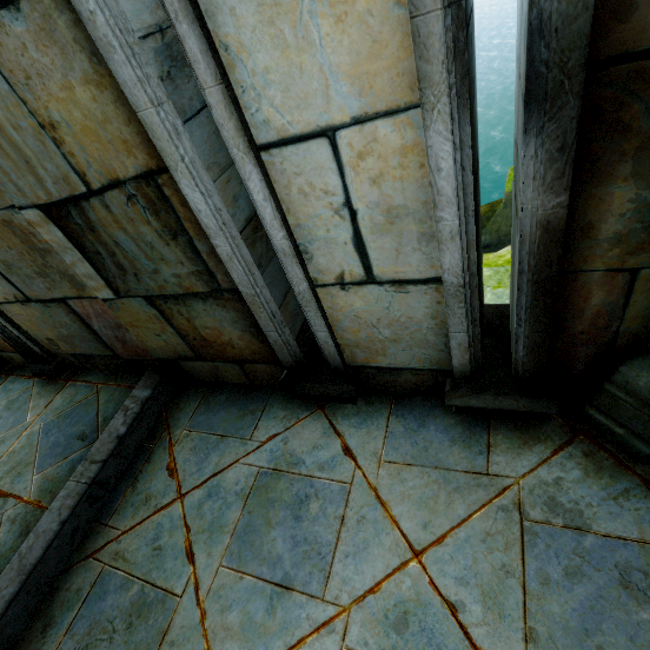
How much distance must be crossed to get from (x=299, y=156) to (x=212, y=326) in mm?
1255

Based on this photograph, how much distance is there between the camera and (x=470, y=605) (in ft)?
4.72

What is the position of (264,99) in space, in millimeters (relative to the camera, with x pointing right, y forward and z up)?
(-196, 1214, 730)

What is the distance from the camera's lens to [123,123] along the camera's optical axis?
1.42 meters

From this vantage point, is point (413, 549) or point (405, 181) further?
point (413, 549)

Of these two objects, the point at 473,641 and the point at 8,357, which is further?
the point at 8,357

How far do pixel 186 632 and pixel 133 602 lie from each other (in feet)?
1.16

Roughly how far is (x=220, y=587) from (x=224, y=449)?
28.6 inches

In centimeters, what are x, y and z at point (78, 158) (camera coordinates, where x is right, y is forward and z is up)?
(-106, 161, 72)

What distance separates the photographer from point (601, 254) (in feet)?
4.17

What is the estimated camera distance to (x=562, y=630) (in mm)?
1319

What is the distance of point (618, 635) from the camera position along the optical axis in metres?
1.27

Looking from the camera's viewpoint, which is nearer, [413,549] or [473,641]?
[473,641]

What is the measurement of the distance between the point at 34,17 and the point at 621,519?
9.11 ft

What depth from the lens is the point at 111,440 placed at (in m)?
2.41

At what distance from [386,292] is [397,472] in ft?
2.98

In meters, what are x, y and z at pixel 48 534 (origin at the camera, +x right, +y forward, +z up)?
(-1.51, 2.05, -1.14)

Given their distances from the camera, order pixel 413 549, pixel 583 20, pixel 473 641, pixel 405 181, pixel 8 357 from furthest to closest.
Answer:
pixel 8 357
pixel 413 549
pixel 473 641
pixel 405 181
pixel 583 20

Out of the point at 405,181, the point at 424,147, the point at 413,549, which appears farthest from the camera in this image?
the point at 413,549

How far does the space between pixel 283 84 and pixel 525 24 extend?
2.21ft

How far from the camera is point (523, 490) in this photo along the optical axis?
166cm

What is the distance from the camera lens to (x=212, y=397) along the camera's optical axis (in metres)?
2.65

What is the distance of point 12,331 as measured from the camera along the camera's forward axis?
3.23m
